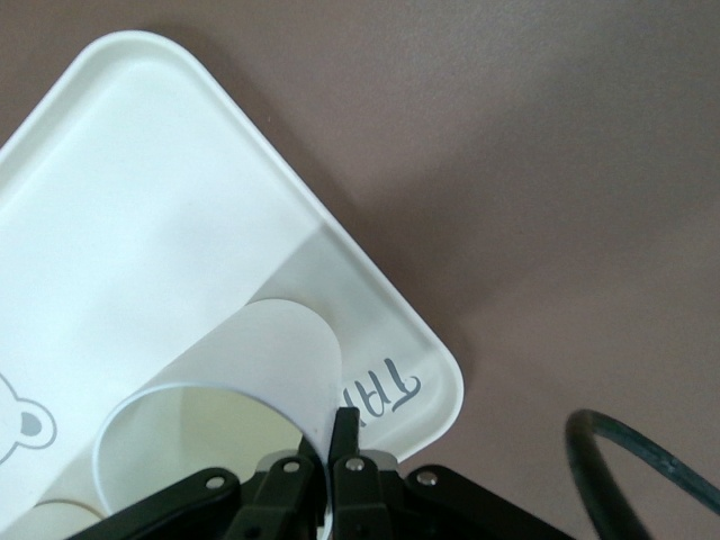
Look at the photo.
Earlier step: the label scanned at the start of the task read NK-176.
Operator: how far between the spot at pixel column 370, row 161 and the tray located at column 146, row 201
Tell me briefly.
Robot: Just about 99 millimeters.
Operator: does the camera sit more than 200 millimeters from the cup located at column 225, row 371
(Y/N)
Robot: N
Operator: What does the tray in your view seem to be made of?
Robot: It seems to be made of smooth plastic.
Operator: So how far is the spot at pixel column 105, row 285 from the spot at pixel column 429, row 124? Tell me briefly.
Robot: My estimate is 164 millimeters.
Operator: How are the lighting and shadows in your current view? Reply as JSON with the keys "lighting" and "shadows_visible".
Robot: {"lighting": "uneven", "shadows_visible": true}
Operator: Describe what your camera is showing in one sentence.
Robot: A black gripper is at the rim of a white cup-like cylinder over a white tray with a bear drawing, on a brownish surface with a dark cable at the right.
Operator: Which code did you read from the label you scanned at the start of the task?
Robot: The label read NK-176.
